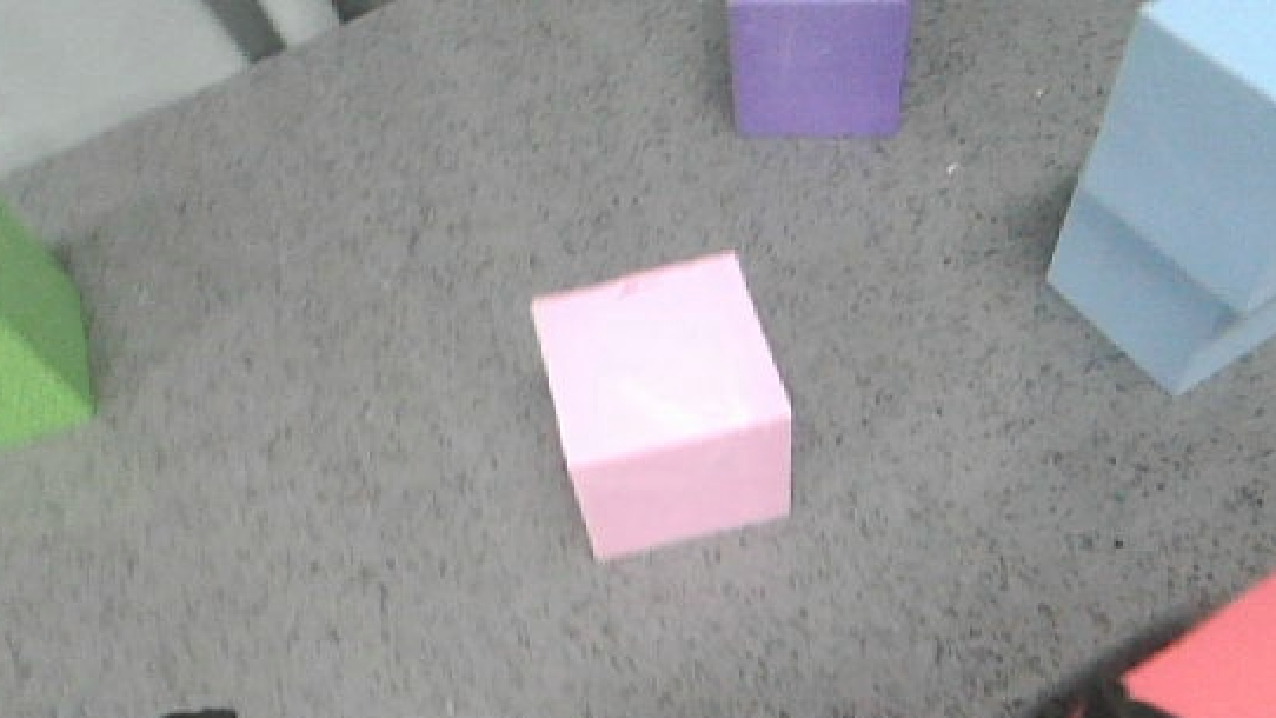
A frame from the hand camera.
- the lilac cube at <820, 64> depth: 16 in
- the pink cube at <674, 410> to the lilac cube at <820, 64> dist: 7 in
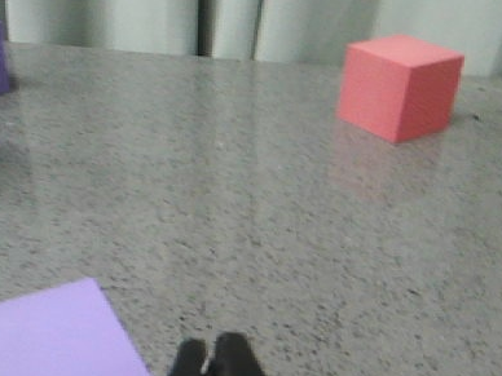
- the pink cube at <399, 91> depth: 18 in
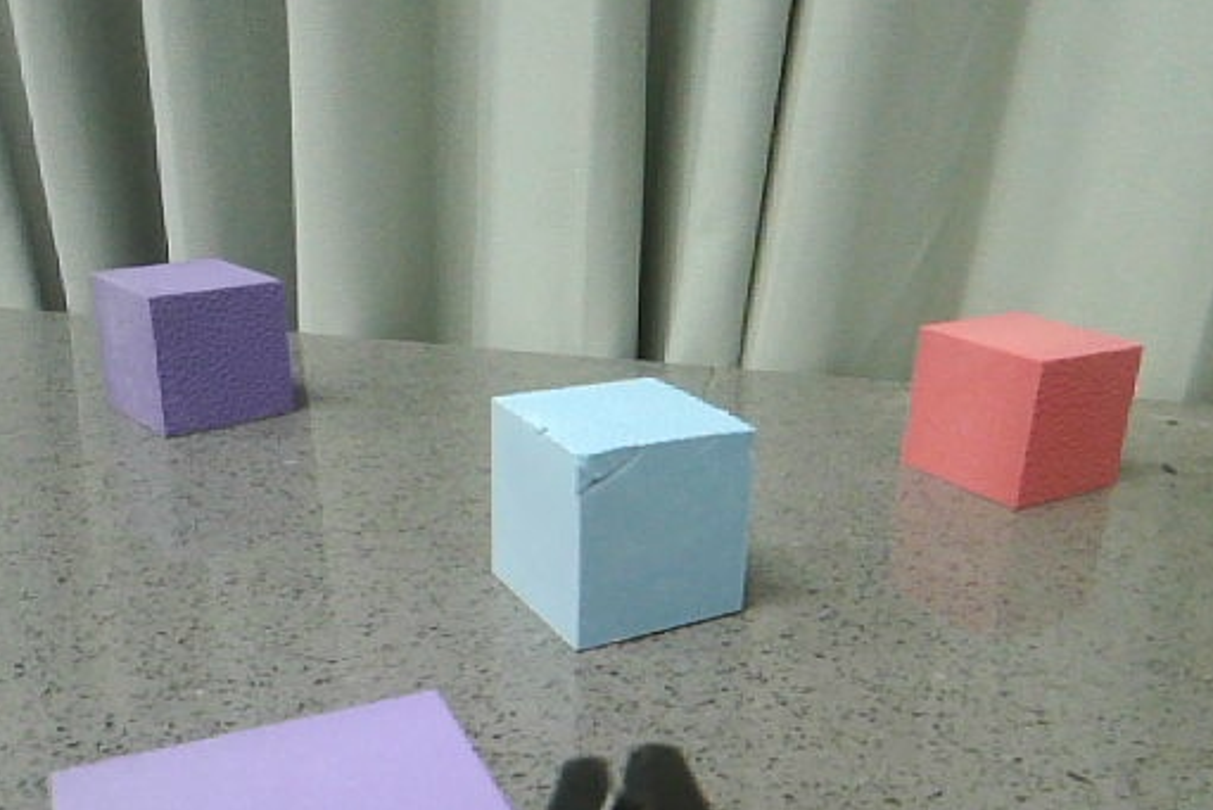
- the blue block at <618, 478> depth: 13 in
